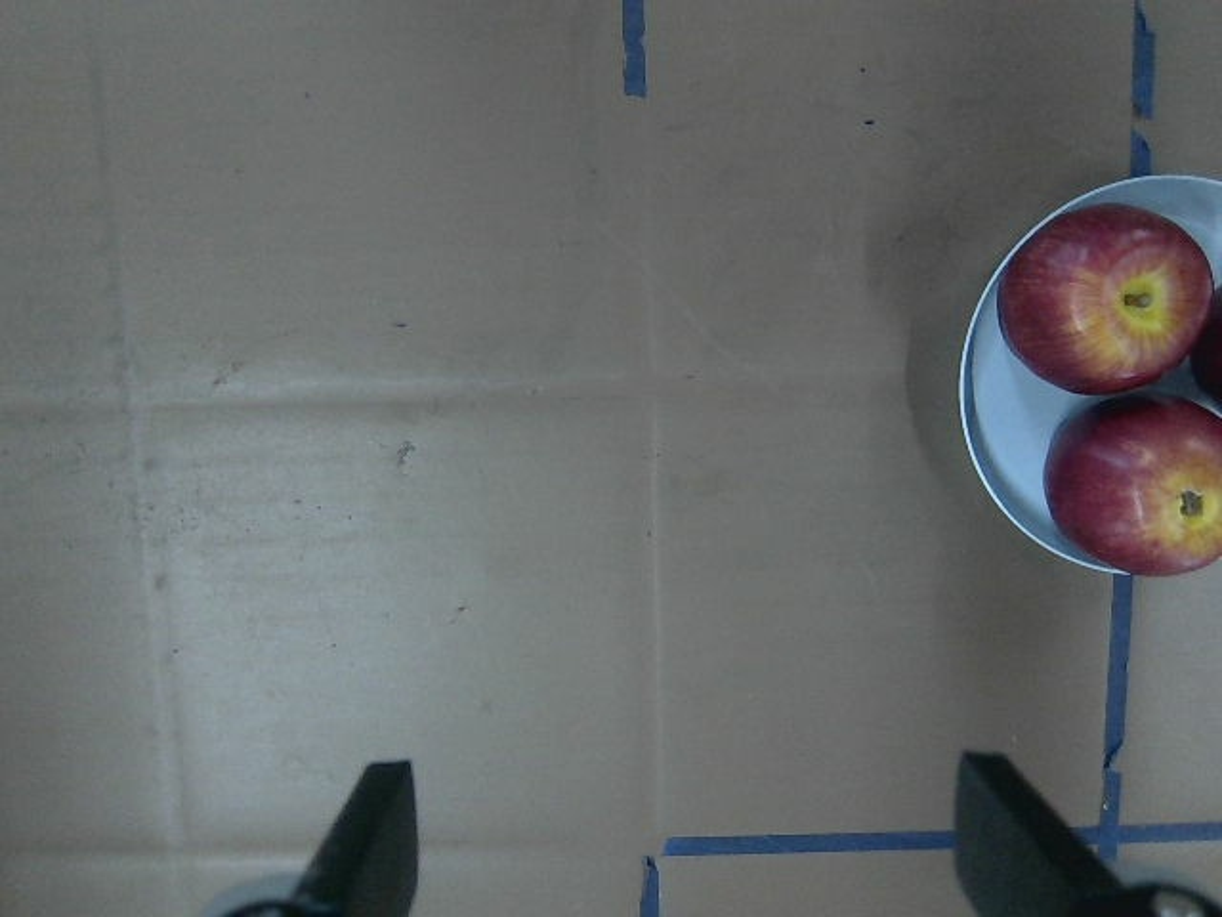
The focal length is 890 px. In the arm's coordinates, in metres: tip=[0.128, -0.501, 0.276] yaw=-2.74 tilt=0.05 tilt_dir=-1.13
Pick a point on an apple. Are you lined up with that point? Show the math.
Apple: pixel (1104, 295)
Spot straight below the gripper: (643, 544)
Offset right in the picture: about 0.182 m
Offset up in the picture: about 0.106 m
Picture right, in the arm's axes = (cos(yaw), sin(yaw)) = (cos(-2.74), sin(-2.74)) = (-0.920, -0.391)
Picture up, in the arm's axes = (-sin(yaw), cos(yaw)) = (0.391, -0.920)
Move = offset right * picture right + offset up * picture up = 0.182 * (-0.920, -0.391) + 0.106 * (0.391, -0.920) = (-0.126, -0.169) m
New position = tip + move = (0.128, -0.501) + (-0.126, -0.169) = (0.002, -0.670) m
Distance to move = sqrt((-0.126)^2 + (-0.169)^2) = 0.211 m
Lined up (within 0.02 m)? 0.211 >= 0.02, so no
